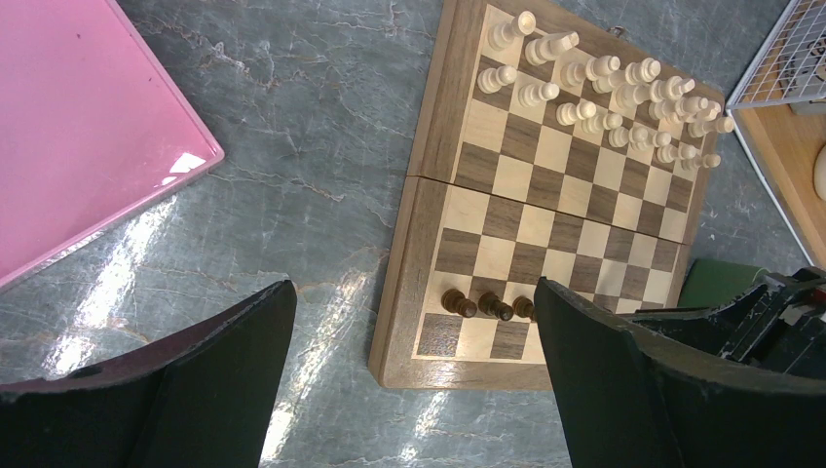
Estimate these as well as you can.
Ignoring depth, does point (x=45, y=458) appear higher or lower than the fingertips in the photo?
Lower.
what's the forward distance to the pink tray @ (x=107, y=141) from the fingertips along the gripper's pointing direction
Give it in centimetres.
About 9.7 cm.
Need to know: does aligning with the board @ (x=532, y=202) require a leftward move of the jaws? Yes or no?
No.
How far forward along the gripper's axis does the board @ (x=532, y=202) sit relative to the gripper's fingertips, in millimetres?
About 135 mm.
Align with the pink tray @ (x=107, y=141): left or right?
Left.
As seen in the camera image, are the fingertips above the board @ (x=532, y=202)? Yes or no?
No.
